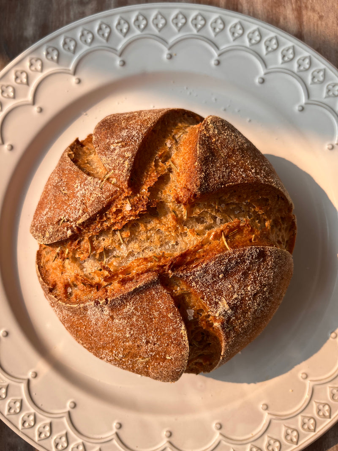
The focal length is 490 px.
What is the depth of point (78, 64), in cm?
39.5
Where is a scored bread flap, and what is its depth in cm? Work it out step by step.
Pixel: (128, 327)
Endpoints: (40, 282), (188, 352)
Size in pixels = sqrt((188 - 40)^2 + (352 - 282)^2) = 164 px
Actual size: about 10.3 cm
Depth = focal length * actual size / size in pixels = 490 * 10.3 / 164 = 30.8 cm
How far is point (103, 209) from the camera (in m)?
0.306
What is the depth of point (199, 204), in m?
0.311
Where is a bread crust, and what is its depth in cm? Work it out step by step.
Pixel: (163, 277)
Endpoints: (145, 111), (179, 377)
Size in pixels = sqrt((179 - 145)^2 + (377 - 111)^2) = 268 px
Actual size: about 17.0 cm
Depth = focal length * actual size / size in pixels = 490 * 17.0 / 268 = 31.1 cm
